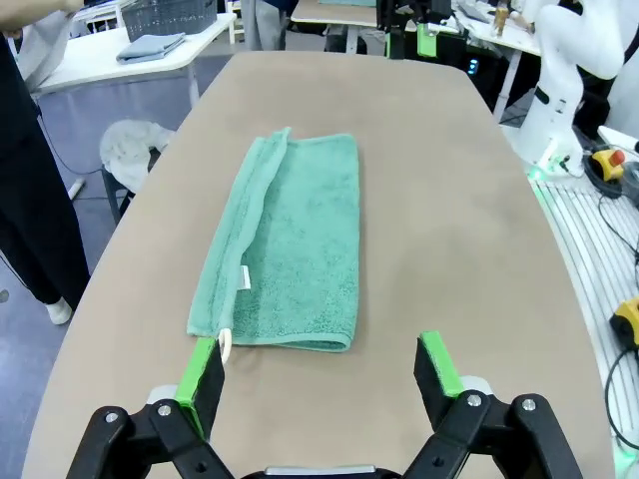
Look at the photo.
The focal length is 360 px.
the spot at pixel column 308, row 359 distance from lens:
32.7 centimetres
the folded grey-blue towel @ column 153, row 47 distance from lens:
82.3 centimetres
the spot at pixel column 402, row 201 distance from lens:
47.2 centimetres
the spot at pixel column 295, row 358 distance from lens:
32.6 centimetres
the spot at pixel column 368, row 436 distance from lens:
28.0 centimetres
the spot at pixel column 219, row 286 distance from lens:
37.5 centimetres
